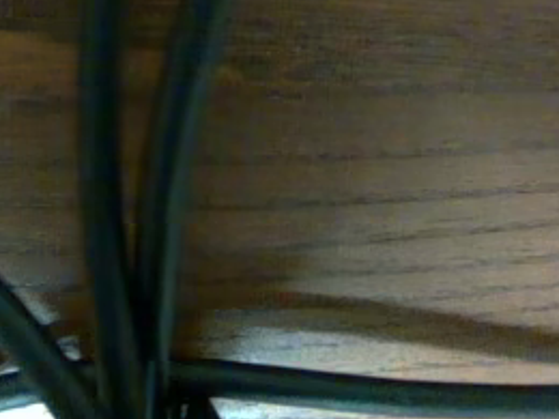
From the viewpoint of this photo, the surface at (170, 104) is 7.3 cm away.
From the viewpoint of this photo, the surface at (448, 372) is 10.3 cm away.
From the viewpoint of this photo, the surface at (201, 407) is 8.4 cm away.
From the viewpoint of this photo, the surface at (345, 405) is 9.8 cm away.
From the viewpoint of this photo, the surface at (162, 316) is 8.3 cm away.
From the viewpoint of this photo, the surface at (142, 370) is 8.4 cm away.
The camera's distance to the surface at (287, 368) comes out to 9.6 cm.
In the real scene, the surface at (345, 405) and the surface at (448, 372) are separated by 1.5 cm, point to point.
